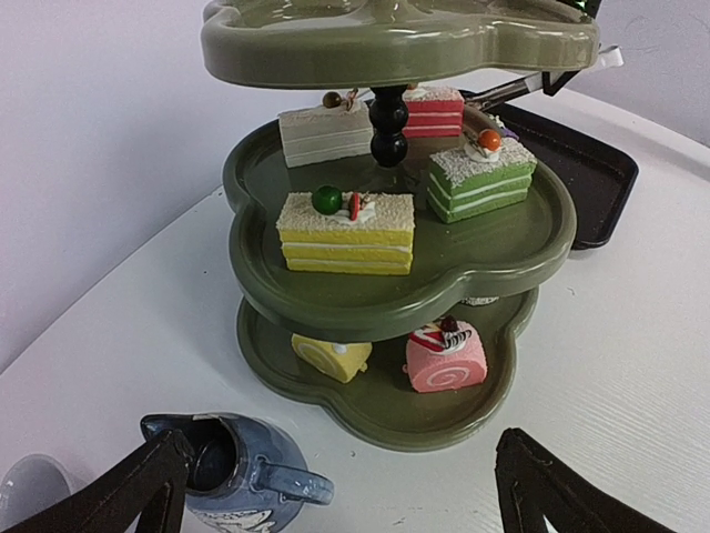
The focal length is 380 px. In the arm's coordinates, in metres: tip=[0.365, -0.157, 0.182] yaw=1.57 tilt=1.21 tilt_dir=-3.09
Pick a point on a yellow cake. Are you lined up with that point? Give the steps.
Yellow cake: pixel (338, 361)
Where the gripper would land if it went straight down: (378, 516)
Error right in the picture ≈ -0.023 m
Error up in the picture ≈ 0.106 m
Picture right, in the arm's axes = (cos(yaw), sin(yaw)) = (cos(1.57), sin(1.57)) = (0.001, 1.000)
Picture up, in the arm's axes = (-sin(yaw), cos(yaw)) = (-1.000, 0.001)
Move = error right × picture right + error up × picture up = -0.023 × (0.001, 1.000) + 0.106 × (-1.000, 0.001) = (-0.106, -0.023) m
New position = tip + move = (0.365, -0.157) + (-0.106, -0.023) = (0.259, -0.180) m
Distance to move = √((-0.106)² + (-0.023)²) = 0.108 m
Lined up (within 0.02 m)? 0.108 ≥ 0.02, so no
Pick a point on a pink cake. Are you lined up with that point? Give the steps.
Pink cake: pixel (445, 360)
Where the gripper would land if it went straight down: (378, 516)
Error right in the picture ≈ 0.052 m
Error up in the picture ≈ 0.098 m
Picture right, in the arm's axes = (cos(yaw), sin(yaw)) = (cos(1.57), sin(1.57)) = (0.001, 1.000)
Picture up, in the arm's axes = (-sin(yaw), cos(yaw)) = (-1.000, 0.001)
Move = error right × picture right + error up × picture up = 0.052 × (0.001, 1.000) + 0.098 × (-1.000, 0.001) = (-0.098, 0.052) m
New position = tip + move = (0.365, -0.157) + (-0.098, 0.052) = (0.267, -0.105) m
Distance to move = √((-0.098)² + 0.052²) = 0.111 m
Lined up (within 0.02 m)? 0.111 ≥ 0.02, so no
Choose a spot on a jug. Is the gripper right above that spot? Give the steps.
Jug: pixel (250, 482)
Where the gripper would land if it went straight down: (378, 516)
Error right in the picture ≈ -0.068 m
Error up in the picture ≈ 0.012 m
Picture right, in the arm's axes = (cos(yaw), sin(yaw)) = (cos(1.57), sin(1.57)) = (0.001, 1.000)
Picture up, in the arm's axes = (-sin(yaw), cos(yaw)) = (-1.000, 0.001)
Move = error right × picture right + error up × picture up = -0.068 × (0.001, 1.000) + 0.012 × (-1.000, 0.001) = (-0.012, -0.068) m
New position = tip + move = (0.365, -0.157) + (-0.012, -0.068) = (0.353, -0.225) m
Distance to move = √((-0.012)² + (-0.068)²) = 0.069 m
Lined up (within 0.02 m)? 0.069 ≥ 0.02, so no
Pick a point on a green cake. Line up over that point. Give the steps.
Green cake: pixel (469, 185)
Where the gripper would land if it went straight down: (378, 516)
Error right in the picture ≈ 0.066 m
Error up in the picture ≈ 0.140 m
Picture right, in the arm's axes = (cos(yaw), sin(yaw)) = (cos(1.57), sin(1.57)) = (0.001, 1.000)
Picture up, in the arm's axes = (-sin(yaw), cos(yaw)) = (-1.000, 0.001)
Move = error right × picture right + error up × picture up = 0.066 × (0.001, 1.000) + 0.140 × (-1.000, 0.001) = (-0.140, 0.066) m
New position = tip + move = (0.365, -0.157) + (-0.140, 0.066) = (0.225, -0.091) m
Distance to move = √((-0.140)² + 0.066²) = 0.155 m
Already lined up (within 0.02 m)? 0.155 ≥ 0.02, so no
